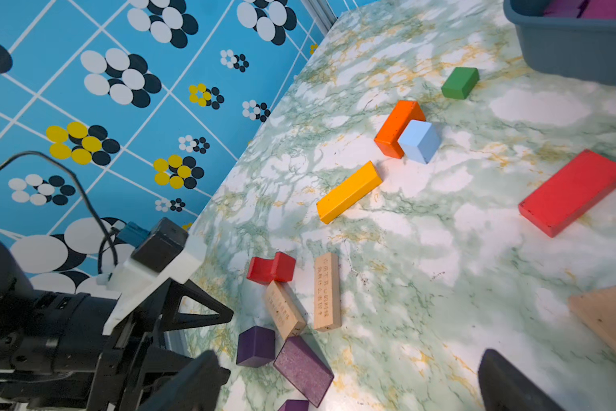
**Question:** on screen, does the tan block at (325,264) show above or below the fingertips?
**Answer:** above

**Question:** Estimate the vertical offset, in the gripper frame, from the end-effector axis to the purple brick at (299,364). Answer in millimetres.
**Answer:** 148 millimetres down

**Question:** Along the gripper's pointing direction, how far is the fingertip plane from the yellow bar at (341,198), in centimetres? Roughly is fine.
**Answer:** about 24 centimetres

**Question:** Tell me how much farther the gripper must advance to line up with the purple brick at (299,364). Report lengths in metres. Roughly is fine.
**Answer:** about 0.10 metres

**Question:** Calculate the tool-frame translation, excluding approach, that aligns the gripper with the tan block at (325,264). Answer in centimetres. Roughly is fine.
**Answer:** 2 centimetres left; 9 centimetres down

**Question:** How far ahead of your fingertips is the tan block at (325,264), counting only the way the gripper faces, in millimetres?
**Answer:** about 176 millimetres

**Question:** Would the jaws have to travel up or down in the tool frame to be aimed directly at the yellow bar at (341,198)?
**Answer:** down

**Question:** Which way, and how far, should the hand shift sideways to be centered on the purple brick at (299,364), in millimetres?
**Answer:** 42 millimetres left

